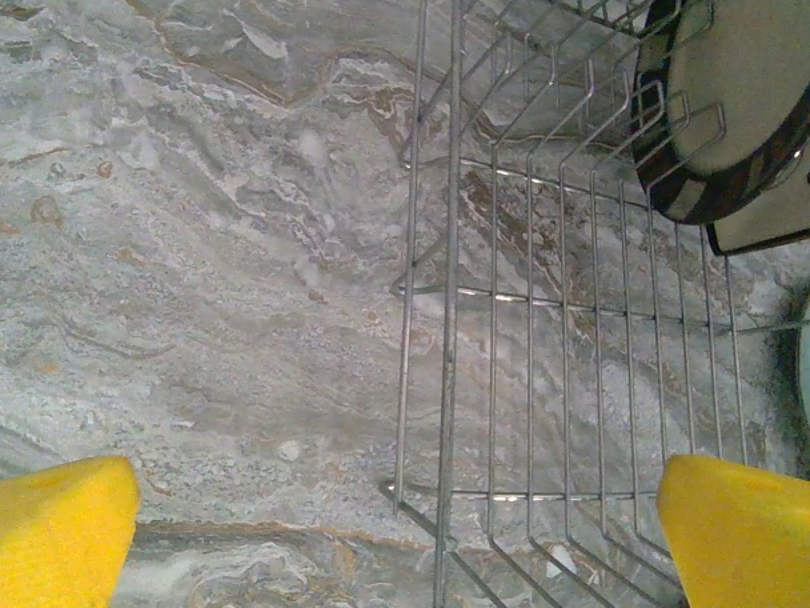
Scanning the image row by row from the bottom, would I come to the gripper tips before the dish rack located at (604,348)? Yes.
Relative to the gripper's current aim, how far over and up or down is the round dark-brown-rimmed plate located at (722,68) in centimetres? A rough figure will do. 18 cm right, 6 cm up.
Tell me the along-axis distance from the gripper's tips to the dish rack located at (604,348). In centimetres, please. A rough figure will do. About 24 cm.
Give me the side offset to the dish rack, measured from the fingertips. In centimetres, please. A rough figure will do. 14 cm right.
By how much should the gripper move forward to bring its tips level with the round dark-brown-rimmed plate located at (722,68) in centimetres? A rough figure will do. About 24 cm.
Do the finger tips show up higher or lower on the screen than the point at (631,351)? Lower.
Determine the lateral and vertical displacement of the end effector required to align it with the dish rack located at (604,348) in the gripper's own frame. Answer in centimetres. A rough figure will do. 14 cm right, 12 cm down.
